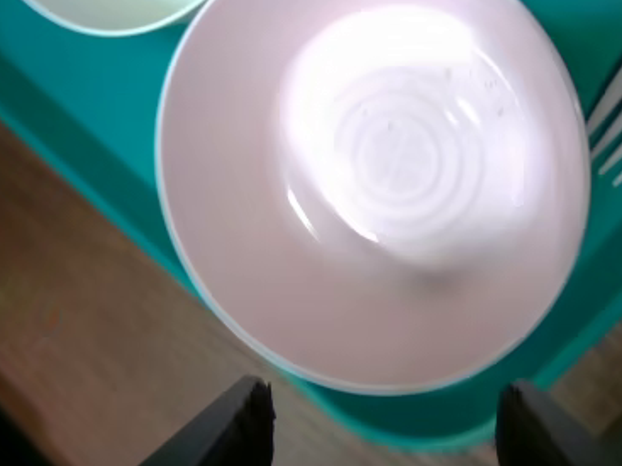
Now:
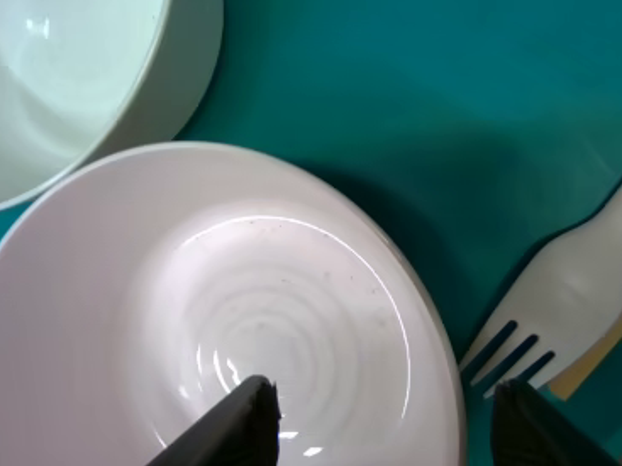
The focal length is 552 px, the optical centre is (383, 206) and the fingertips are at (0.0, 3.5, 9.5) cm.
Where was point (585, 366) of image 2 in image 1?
out of view
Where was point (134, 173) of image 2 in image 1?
out of view
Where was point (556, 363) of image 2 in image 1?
out of view
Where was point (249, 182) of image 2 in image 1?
out of view
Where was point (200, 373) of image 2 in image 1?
[338, 177]
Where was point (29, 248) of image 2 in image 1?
[196, 63]
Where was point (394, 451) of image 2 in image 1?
[509, 237]
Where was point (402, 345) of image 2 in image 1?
[521, 133]
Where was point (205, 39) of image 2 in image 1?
out of view
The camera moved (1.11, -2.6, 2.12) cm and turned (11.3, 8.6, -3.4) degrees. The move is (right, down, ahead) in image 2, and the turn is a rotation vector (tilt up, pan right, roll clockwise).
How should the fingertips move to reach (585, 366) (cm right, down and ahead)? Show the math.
Same point in image 1: out of view, so can't triangulate
Depth by eye ≈ 14.3 cm
Right of the camera = (x − centre x) × depth ÷ focal length = (585 − 383) × 14.3 ÷ 552 = 5.2 cm
Down from the camera = (y − centre y) × depth ÷ focal length = (366 − 206) × 14.3 ÷ 552 = 4.1 cm
Offset = (right, down, depth) − fingertips = (5.2, 4.1, 14.3) − (0.0, 3.5, 9.5) = (5.2, 0.6, 4.8) cm
Between the fingers? no
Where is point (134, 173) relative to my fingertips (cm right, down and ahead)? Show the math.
Same point in image 1: out of view, so can't triangulate
Depth by eye ≈ 12.5 cm
Right of the camera = (x − centre x) × depth ÷ focal length = (134 − 383) × 12.5 ÷ 552 = -5.6 cm
Down from the camera = (y − centre y) × depth ÷ focal length = (173 − 206) × 12.5 ÷ 552 = -0.7 cm
Offset = (right, down, depth) − fingertips = (-5.6, -0.7, 12.5) − (0.0, 3.5, 9.5) = (-5.6, -4.2, 3.0) cm
Between the fingers? no
